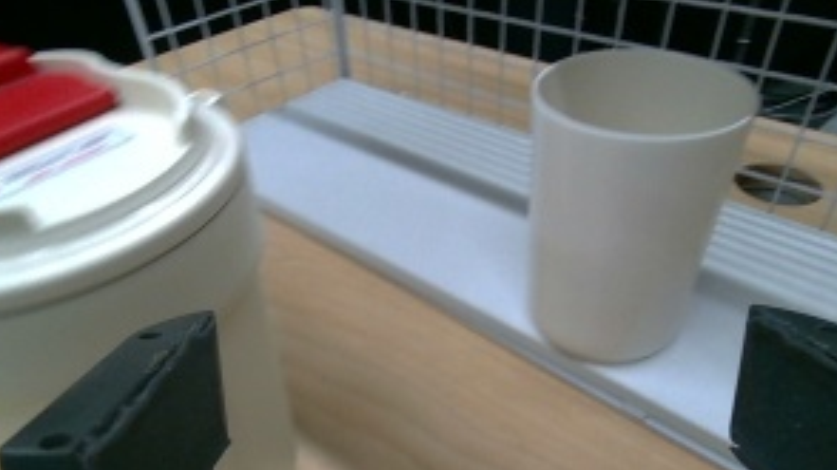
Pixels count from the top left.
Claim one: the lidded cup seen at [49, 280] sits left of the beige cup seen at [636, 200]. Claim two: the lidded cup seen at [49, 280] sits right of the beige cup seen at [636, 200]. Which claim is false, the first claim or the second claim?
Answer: The second claim
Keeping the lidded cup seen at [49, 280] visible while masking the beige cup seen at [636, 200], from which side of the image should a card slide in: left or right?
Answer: Right
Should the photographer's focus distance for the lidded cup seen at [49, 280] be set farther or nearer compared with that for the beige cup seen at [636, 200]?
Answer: Nearer
